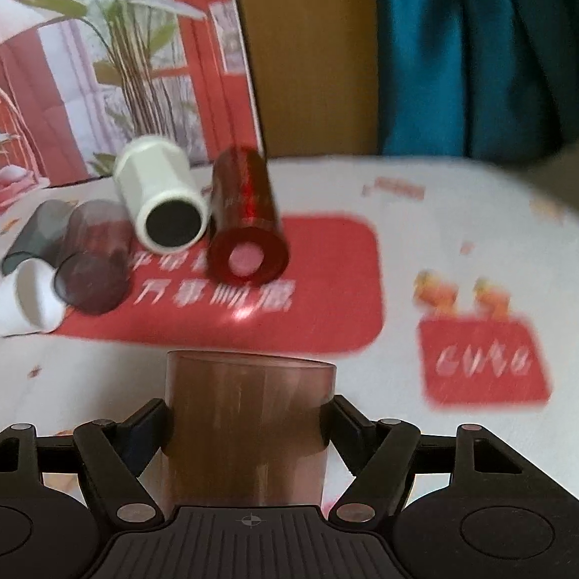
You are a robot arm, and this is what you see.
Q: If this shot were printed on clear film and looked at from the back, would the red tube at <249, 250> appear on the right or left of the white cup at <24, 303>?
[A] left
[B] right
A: A
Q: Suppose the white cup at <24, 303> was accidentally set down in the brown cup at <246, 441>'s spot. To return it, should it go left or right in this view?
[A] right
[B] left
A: B
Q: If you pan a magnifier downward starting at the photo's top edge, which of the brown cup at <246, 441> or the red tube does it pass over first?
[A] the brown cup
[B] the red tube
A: B
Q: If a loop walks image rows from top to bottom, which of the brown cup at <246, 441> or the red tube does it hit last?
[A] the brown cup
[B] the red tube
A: A
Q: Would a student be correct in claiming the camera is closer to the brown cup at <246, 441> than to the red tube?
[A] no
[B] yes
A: B
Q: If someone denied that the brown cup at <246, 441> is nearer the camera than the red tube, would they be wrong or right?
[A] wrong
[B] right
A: A
